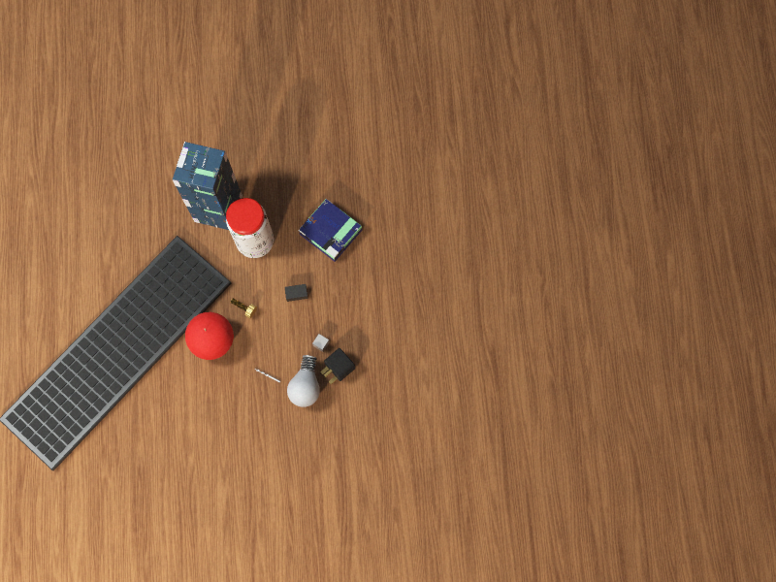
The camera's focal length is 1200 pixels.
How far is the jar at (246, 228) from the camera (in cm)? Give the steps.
Physical size ≈ 6.4 cm
Edges: (231, 234), (268, 221)
Size in pixels = √((268 - 231)² + (234 - 221)²) = 39 px
Distance = focal length × physical size / size in pixels = 1200 × 6.4 / 39 = 196.9 cm
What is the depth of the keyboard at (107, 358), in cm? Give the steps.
Physical size ≈ 43.1 cm
Edges: (26, 444), (203, 258)
Size in pixels = √((203 - 26)² + (444 - 258)²) = 257 px
Distance = focal length × physical size / size in pixels = 1200 × 43.1 / 257 = 201.2 cm
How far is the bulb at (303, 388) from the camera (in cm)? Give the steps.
Physical size ≈ 7.1 cm
Edges: (296, 404), (314, 367)
Size in pixels = √((314 - 296)² + (404 - 367)²) = 41 px
Distance = focal length × physical size / size in pixels = 1200 × 7.1 / 41 = 207.8 cm
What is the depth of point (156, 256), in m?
2.10
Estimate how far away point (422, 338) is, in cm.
205.9
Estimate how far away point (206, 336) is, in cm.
199.1
